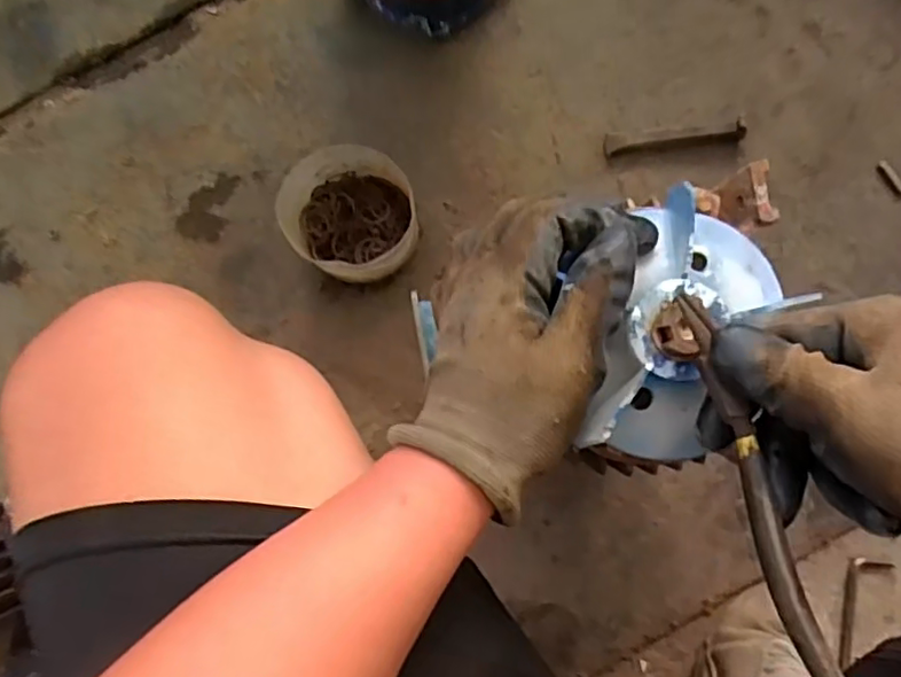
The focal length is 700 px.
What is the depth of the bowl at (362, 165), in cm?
68.2
